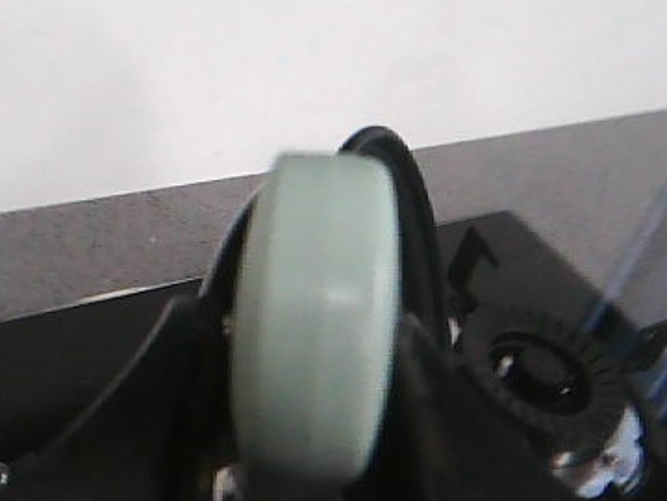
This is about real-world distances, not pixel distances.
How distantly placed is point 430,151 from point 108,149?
0.328 meters

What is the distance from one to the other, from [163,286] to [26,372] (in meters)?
0.116

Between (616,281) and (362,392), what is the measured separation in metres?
0.707

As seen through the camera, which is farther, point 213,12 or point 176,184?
point 176,184

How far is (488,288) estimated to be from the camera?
0.701 m

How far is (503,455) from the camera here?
87mm

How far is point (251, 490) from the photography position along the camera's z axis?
0.102 m

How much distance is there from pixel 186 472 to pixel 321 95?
0.640 meters

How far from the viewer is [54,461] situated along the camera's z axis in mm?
79

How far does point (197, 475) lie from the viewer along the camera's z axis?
0.333ft

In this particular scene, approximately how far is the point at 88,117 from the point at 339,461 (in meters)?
0.543

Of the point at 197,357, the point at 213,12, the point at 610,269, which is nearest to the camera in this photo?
the point at 197,357

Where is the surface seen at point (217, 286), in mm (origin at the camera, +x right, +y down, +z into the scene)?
(-18, 6, 142)

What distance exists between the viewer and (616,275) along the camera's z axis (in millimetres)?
769

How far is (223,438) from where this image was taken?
0.114m

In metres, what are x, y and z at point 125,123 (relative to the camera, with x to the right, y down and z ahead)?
(-0.146, -0.088, 0.624)

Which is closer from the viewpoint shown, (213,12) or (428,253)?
(428,253)

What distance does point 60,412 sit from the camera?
1.655 feet

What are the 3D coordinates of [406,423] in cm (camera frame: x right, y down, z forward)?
(0.7, 1.8, 9.6)

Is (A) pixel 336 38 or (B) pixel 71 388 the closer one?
(B) pixel 71 388

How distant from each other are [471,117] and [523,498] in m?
0.796

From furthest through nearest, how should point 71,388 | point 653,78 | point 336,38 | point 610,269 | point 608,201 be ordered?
point 653,78, point 608,201, point 610,269, point 336,38, point 71,388

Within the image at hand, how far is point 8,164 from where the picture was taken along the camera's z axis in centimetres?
59.2
